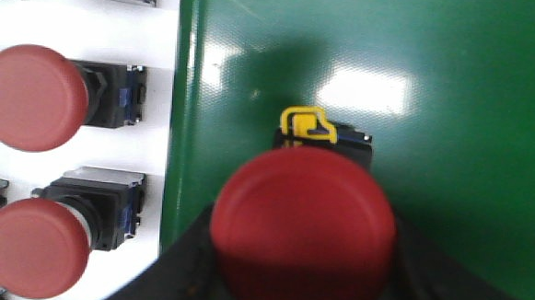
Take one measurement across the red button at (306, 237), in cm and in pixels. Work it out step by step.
True size ≈ 3.9 cm
Edge pixels: (218, 260), (392, 216)
Size in pixels = √((392 - 218)² + (260 - 216)²) = 179 px
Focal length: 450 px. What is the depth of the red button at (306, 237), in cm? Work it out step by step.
Depth = focal length × true size / size in pixels = 450 × 3.9 / 179 = 9.8 cm
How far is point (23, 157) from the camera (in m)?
0.234
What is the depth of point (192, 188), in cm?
16.7
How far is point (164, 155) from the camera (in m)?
0.235
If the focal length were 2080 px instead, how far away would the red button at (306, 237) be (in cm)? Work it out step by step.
Depth = focal length × true size / size in pixels = 2080 × 3.9 / 179 = 45.3 cm
